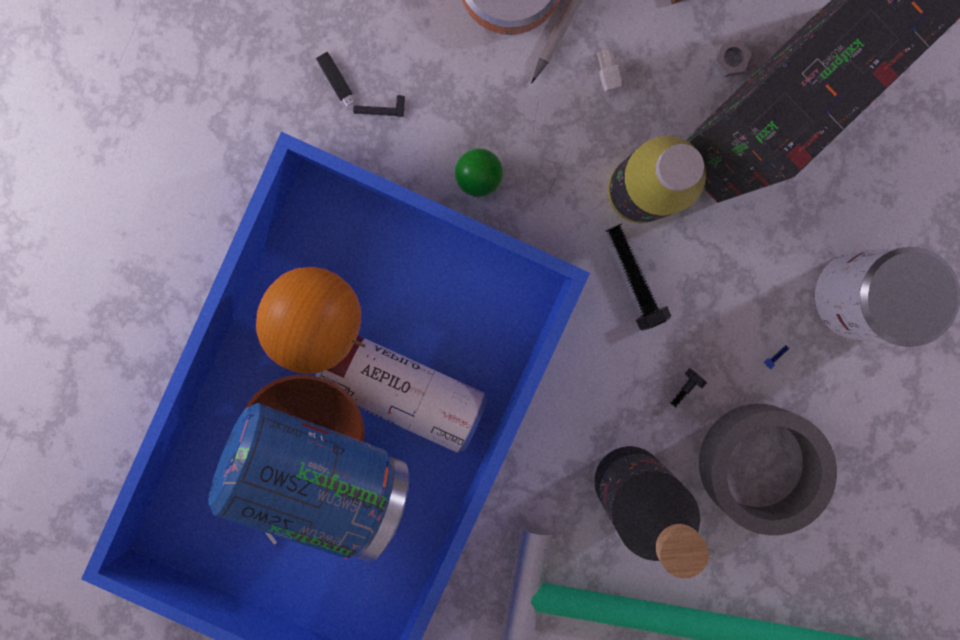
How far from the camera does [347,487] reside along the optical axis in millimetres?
718

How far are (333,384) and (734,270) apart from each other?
34.7cm

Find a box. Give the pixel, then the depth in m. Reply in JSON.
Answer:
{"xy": [814, 90], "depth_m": 0.638}

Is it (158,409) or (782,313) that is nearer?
(158,409)

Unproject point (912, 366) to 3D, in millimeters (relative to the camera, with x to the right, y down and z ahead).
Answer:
(365, 39, 853)

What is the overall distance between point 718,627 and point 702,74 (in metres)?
0.460

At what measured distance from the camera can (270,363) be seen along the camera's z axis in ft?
2.789

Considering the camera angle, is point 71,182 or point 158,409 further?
point 71,182

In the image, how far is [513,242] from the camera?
775 millimetres

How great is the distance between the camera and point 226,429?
0.852 metres

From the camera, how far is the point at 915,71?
84.4 centimetres

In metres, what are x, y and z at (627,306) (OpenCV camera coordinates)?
(0.124, -0.011, 0.851)

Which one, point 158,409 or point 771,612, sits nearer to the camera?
point 158,409

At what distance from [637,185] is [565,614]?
36.2cm

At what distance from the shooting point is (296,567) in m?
0.857

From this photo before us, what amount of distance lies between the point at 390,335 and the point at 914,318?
409mm

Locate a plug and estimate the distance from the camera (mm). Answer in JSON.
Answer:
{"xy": [609, 70], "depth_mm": 833}

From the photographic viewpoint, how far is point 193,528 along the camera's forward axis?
855 millimetres

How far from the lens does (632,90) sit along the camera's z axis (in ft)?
2.771
